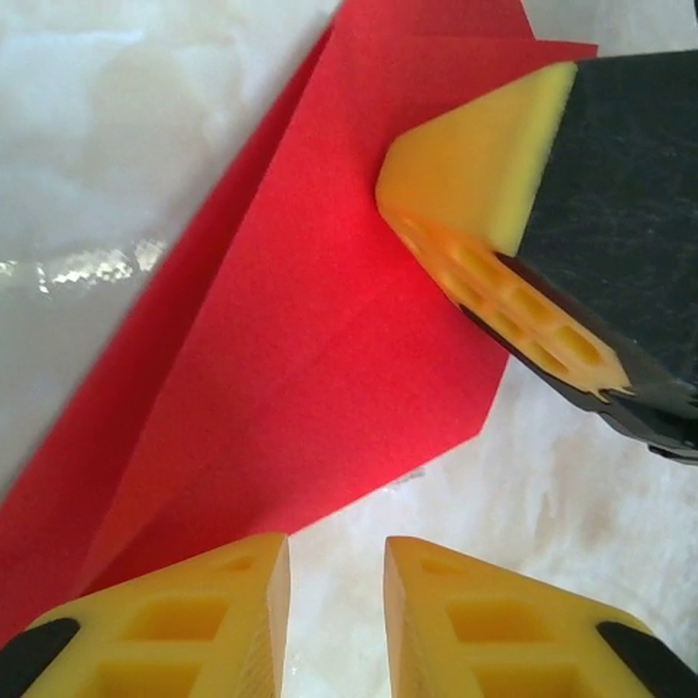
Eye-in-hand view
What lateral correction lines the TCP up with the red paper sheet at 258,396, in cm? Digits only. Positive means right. -1.5
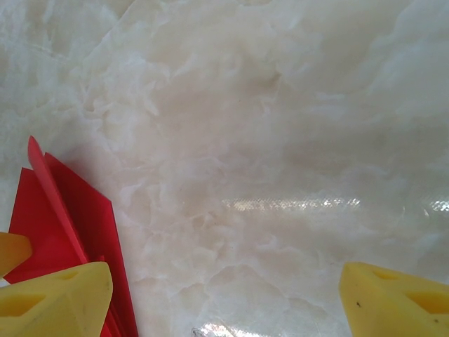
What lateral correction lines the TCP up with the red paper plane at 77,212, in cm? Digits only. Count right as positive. -11.9
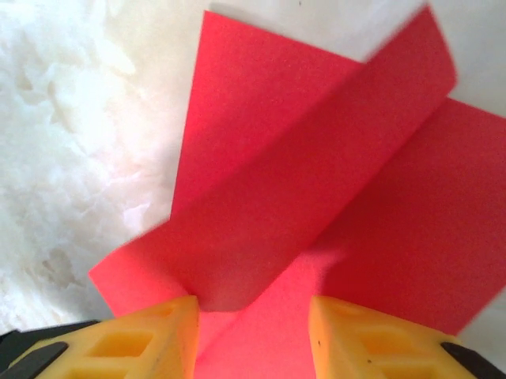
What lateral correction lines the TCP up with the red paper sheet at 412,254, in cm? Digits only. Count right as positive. 3.5
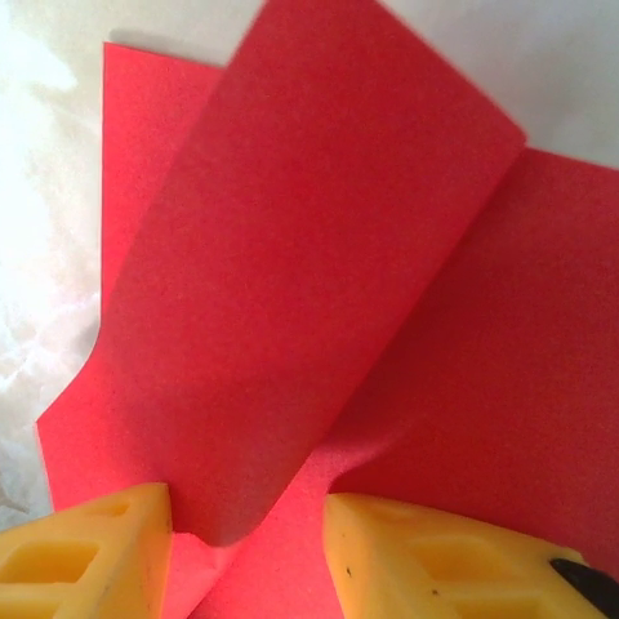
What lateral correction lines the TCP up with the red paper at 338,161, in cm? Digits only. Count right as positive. 1.0
